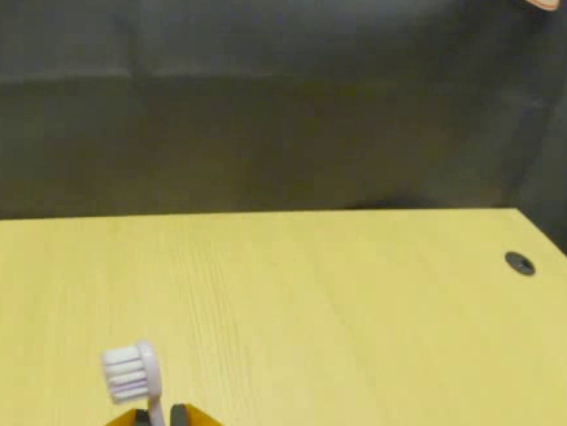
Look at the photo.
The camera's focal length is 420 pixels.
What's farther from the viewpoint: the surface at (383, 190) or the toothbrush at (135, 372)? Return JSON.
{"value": "surface at (383, 190)"}
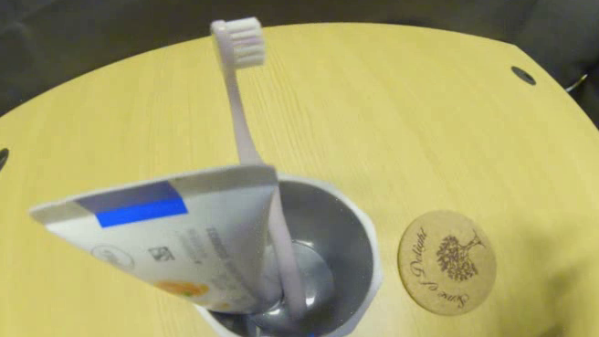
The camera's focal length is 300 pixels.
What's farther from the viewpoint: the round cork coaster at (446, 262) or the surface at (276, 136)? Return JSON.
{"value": "surface at (276, 136)"}
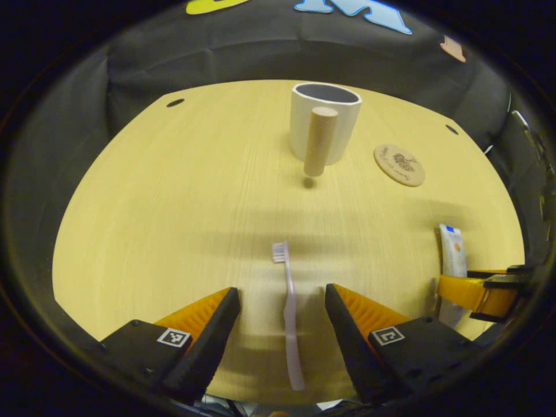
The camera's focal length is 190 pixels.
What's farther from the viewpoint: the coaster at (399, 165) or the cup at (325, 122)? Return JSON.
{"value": "coaster"}
